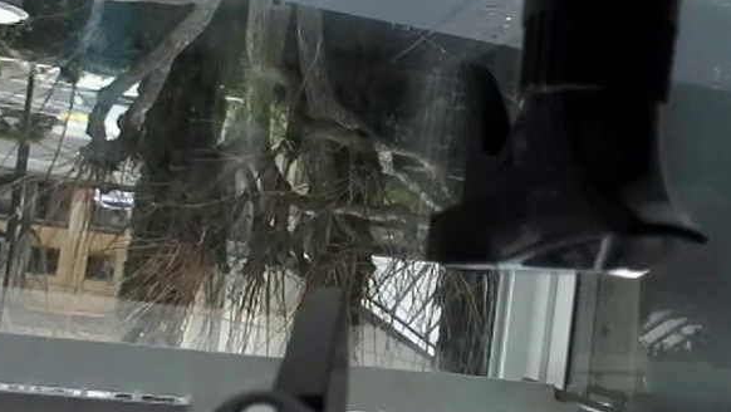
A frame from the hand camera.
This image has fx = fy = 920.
Is the camera closer to the spot at pixel 40,401 than to the spot at pixel 43,175? Write 1 for yes and 0 for no.
Answer: 1
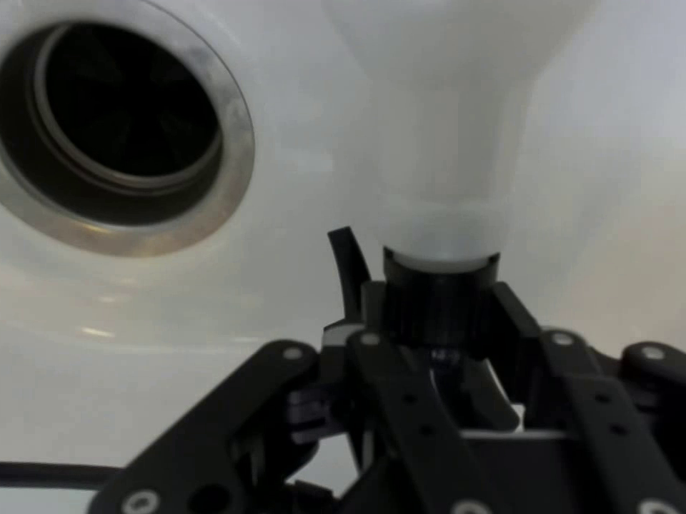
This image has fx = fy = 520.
Is the camera closer to the spot at pixel 236,95 than to the spot at pixel 657,291? Write 1 for yes and 0 for no.
Answer: 1
